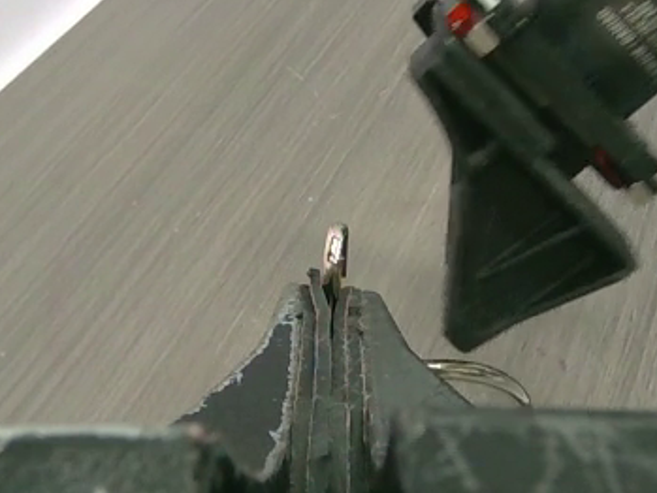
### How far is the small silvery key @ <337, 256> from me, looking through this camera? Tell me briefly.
Looks like 137 mm.

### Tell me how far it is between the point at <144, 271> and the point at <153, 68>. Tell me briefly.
About 282 mm apart.

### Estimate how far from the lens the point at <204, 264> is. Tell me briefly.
Close to 552 mm.

